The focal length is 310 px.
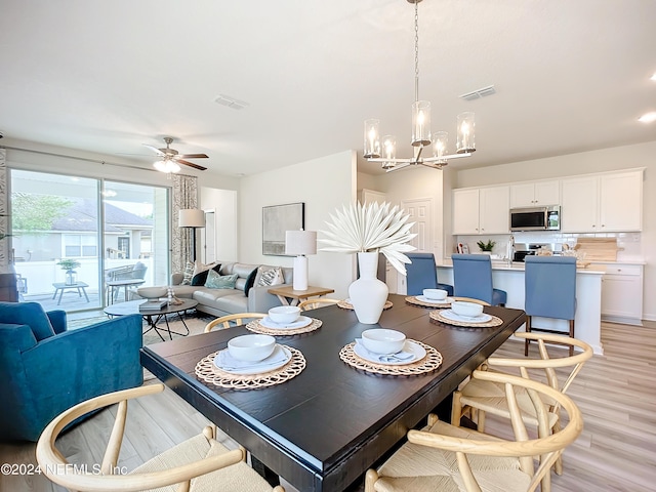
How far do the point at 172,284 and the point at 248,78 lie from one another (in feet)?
13.7

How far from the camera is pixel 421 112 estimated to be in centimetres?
214

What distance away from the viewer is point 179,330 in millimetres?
4293

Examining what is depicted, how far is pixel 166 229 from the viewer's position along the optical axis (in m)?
6.04

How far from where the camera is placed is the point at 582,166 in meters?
5.05

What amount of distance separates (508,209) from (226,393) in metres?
5.93

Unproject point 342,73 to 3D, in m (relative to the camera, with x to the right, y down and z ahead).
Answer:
(0.13, -1.49, 2.67)

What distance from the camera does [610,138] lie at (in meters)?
4.40

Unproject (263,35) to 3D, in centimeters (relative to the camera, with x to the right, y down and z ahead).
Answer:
(-46, -150, 220)

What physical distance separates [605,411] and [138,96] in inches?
191

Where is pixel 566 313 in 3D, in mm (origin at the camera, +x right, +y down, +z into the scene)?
(2469, 695, 3193)

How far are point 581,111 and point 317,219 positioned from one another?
12.4ft

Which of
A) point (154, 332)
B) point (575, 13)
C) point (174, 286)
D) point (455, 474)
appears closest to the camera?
point (455, 474)

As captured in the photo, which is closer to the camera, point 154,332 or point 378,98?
point 378,98

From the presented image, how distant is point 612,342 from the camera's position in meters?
3.71

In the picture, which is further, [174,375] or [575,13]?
[575,13]

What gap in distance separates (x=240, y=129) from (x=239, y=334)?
3.35 metres

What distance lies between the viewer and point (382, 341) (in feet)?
3.72

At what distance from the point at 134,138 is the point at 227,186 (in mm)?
2555

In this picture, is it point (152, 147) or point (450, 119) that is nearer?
point (450, 119)

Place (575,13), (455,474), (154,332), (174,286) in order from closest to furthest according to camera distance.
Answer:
(455,474)
(575,13)
(154,332)
(174,286)

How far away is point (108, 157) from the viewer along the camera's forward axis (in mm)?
5281

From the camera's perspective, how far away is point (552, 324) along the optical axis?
12.2 feet
